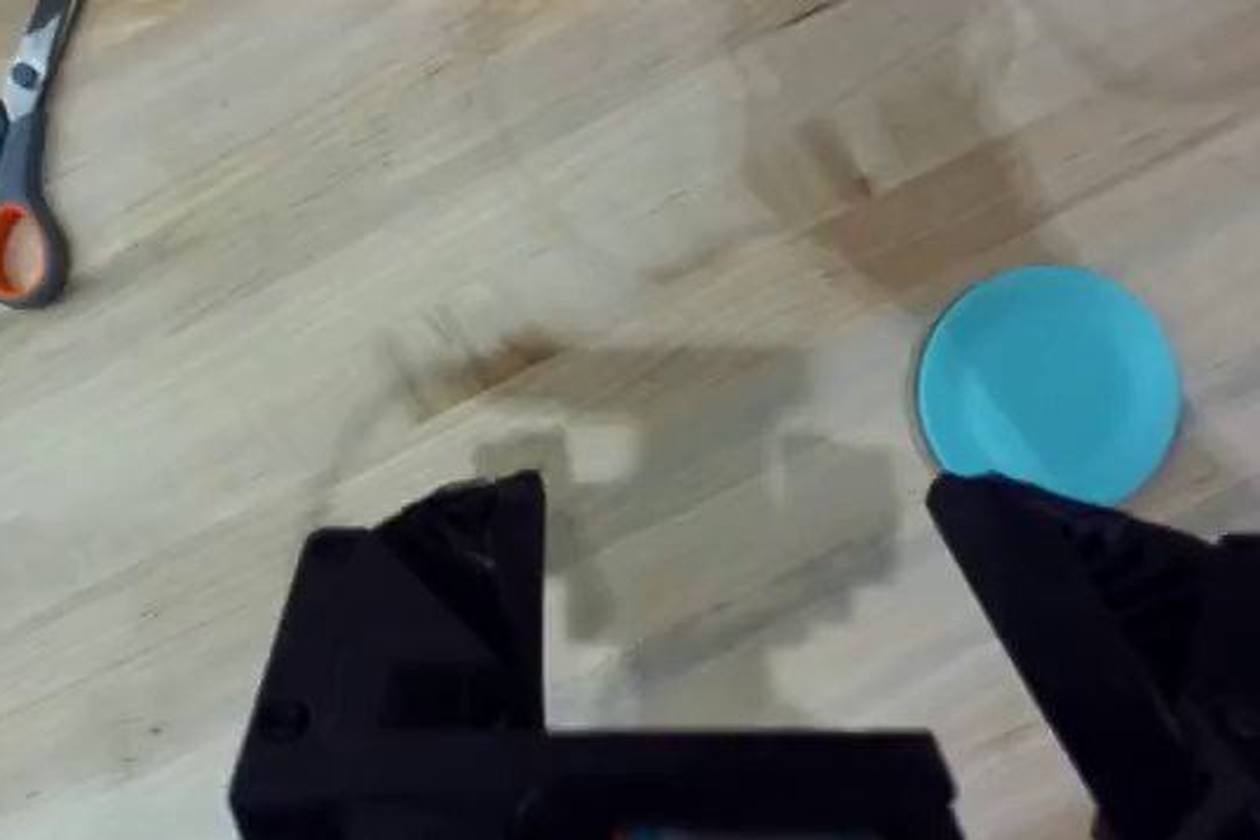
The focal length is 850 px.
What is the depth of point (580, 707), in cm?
39.9
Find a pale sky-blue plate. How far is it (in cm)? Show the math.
Position in the image: (1050, 385)
Opposite edges: (922, 349), (1179, 406)
Size in the image = √((1179 - 922)² + (406 - 349)²) = 263 px
Real size ≈ 11.6 cm
Depth = focal length × real size / size in the image = 850 × 11.6 / 263 = 37.5 cm
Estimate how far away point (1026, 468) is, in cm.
38.7
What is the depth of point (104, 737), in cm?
40.8
